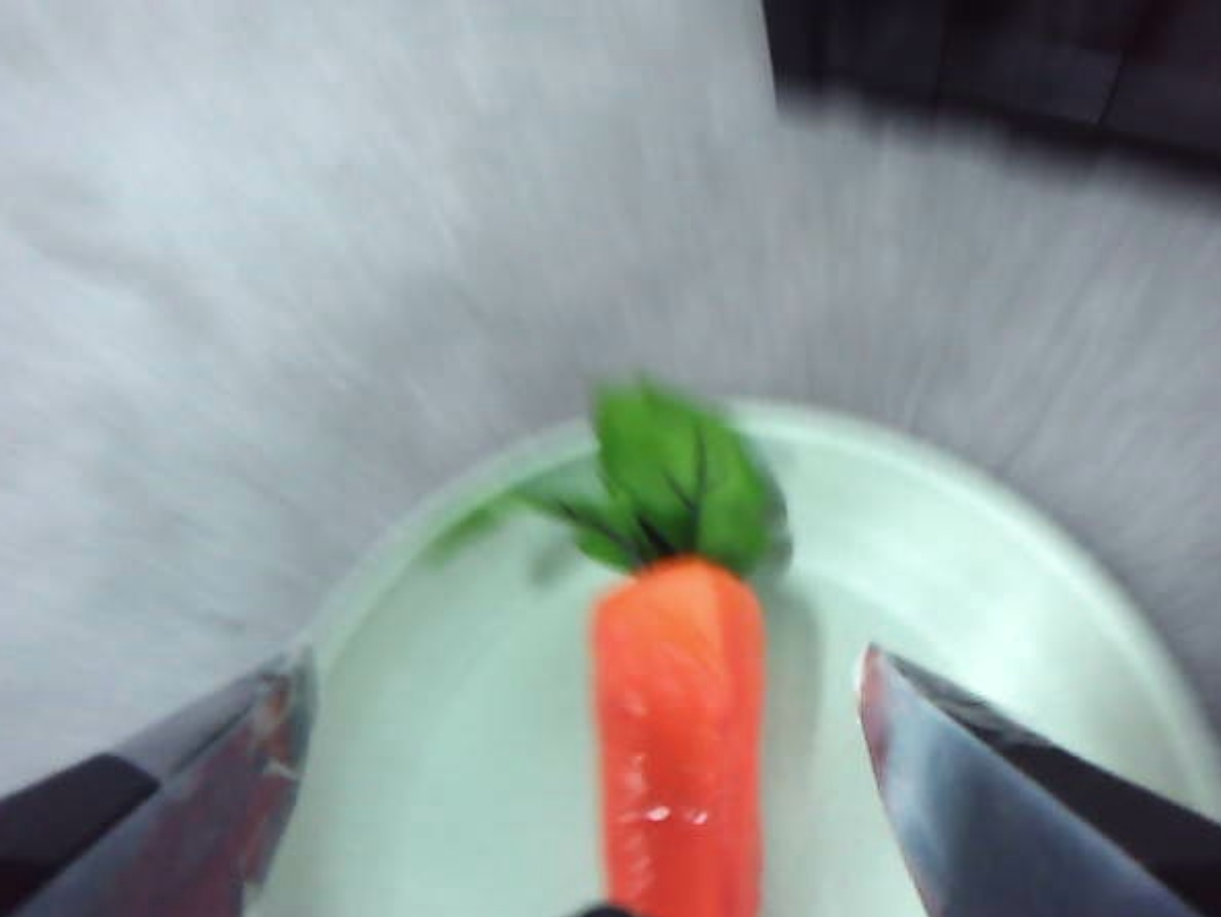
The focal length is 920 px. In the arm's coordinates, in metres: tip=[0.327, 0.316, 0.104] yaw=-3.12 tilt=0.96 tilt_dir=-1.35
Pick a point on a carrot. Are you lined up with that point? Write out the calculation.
Carrot: pixel (677, 743)
Spot straight below the gripper: (667, 776)
Offset right in the picture ≈ 0.002 m
Offset up in the picture ≈ 0.006 m
Picture right, in the arm's axes = (cos(yaw), sin(yaw)) = (cos(-3.12), sin(-3.12)) = (-1.000, -0.022)
Picture up, in the arm's axes = (-sin(yaw), cos(yaw)) = (0.022, -1.000)
Move = offset right · picture right + offset up · picture up = 0.002 · (-1.000, -0.022) + 0.006 · (0.022, -1.000) = (-0.002, -0.006) m
Target = tip + move = (0.327, 0.316) + (-0.002, -0.006) = (0.325, 0.310) m
Length of the move = √((-0.002)² + (-0.006)²) = 0.006 m
Lined up (within 0.02 m)? 0.006 < 0.02, so yes
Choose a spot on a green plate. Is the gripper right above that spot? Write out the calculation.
Green plate: pixel (430, 782)
Spot straight below the gripper: (667, 776)
Offset right in the picture ≈ -0.066 m
Offset up in the picture ≈ 0.011 m
Picture right, in the arm's axes = (cos(yaw), sin(yaw)) = (cos(-3.12), sin(-3.12)) = (-1.000, -0.022)
Picture up, in the arm's axes = (-sin(yaw), cos(yaw)) = (0.022, -1.000)
Move = offset right · picture right + offset up · picture up = -0.066 · (-1.000, -0.022) + 0.011 · (0.022, -1.000) = (0.066, -0.010) m
Target = tip + move = (0.327, 0.316) + (0.066, -0.010) = (0.393, 0.306) m
Length of the move = √(0.066² + (-0.010)²) = 0.067 m
Lined up (within 0.02 m)? 0.067 ≥ 0.02, so no
